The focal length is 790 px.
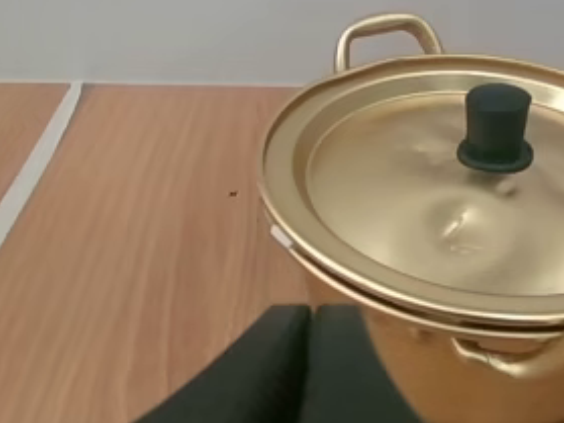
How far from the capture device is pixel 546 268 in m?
0.238

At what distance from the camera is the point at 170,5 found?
0.469 meters

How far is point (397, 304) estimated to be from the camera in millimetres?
232

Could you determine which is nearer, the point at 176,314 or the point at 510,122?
the point at 510,122

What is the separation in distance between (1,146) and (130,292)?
14.9 centimetres

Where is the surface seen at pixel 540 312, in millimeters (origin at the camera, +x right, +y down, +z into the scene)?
(72, 28, 215)

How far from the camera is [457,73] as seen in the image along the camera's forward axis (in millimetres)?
341

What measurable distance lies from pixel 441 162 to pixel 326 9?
0.696 feet

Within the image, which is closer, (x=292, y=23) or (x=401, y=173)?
(x=401, y=173)

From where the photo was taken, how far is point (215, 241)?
0.373 m

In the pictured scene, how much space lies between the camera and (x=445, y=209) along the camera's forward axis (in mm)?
260

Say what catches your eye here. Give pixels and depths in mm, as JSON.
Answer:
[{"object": "small knob", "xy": [498, 126], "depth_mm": 264}]

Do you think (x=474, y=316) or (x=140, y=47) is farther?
(x=140, y=47)

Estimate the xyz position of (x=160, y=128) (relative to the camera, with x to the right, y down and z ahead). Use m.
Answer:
(-0.067, -0.048, 0.458)

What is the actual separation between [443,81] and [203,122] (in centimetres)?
16.9

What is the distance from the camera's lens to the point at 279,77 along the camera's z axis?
493 millimetres

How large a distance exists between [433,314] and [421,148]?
0.084 meters

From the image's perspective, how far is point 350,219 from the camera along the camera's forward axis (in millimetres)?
265
